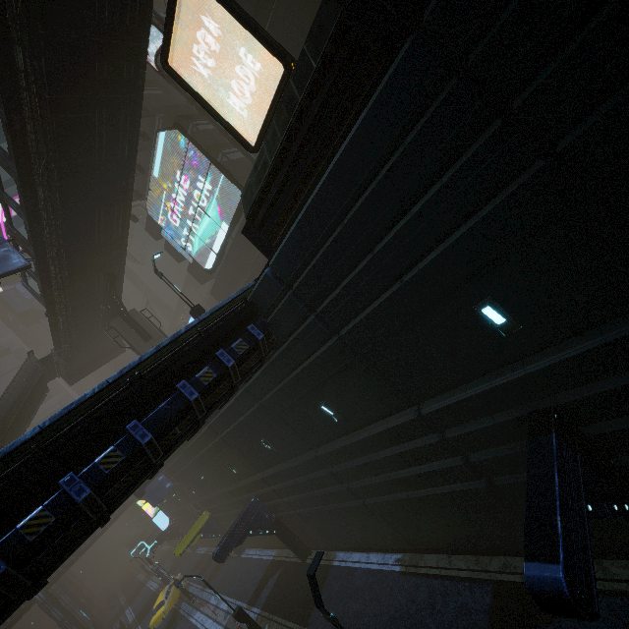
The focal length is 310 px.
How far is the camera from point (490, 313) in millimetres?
6512

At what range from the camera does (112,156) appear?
1622 centimetres

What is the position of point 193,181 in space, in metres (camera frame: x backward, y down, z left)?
(-23.02, -9.75, 8.88)

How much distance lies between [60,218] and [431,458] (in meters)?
20.7

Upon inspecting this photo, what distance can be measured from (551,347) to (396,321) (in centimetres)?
320

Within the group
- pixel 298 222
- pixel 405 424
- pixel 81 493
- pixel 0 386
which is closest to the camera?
pixel 81 493

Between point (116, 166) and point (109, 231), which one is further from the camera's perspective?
point (109, 231)

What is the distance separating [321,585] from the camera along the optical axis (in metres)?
16.3

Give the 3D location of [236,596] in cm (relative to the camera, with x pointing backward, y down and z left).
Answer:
(-2269, 2031, 564)

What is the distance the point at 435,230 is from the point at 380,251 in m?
1.24

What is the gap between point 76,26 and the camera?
439 inches

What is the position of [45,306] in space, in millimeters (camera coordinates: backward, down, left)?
(-22031, -585, 18830)

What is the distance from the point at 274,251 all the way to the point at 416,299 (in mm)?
4244

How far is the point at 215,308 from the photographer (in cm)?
868

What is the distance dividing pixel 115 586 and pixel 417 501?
94171 millimetres

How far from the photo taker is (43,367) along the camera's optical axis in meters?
26.5

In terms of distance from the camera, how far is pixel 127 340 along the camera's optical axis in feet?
81.2

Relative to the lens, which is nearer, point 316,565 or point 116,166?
point 316,565

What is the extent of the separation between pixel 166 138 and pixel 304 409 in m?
21.5

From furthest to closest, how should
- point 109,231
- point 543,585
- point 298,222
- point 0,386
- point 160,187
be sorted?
point 0,386
point 160,187
point 109,231
point 298,222
point 543,585

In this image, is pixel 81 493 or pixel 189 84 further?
pixel 189 84

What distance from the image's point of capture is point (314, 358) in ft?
32.8

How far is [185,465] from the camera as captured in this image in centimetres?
2477
